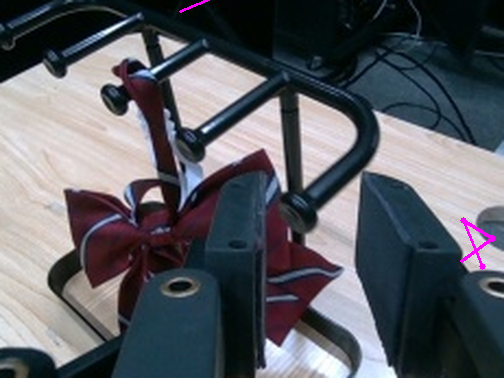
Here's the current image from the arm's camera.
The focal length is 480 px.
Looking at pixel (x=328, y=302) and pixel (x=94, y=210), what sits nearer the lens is pixel (x=94, y=210).
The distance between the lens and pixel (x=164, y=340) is 6.1 cm.
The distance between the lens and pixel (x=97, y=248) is 25.6 cm.
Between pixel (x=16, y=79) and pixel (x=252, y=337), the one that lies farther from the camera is pixel (x=16, y=79).
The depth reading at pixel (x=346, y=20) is 167.4 cm.
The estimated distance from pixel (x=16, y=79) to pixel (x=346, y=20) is 134.5 cm.
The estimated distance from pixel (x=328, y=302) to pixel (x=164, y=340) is 27.5 cm.
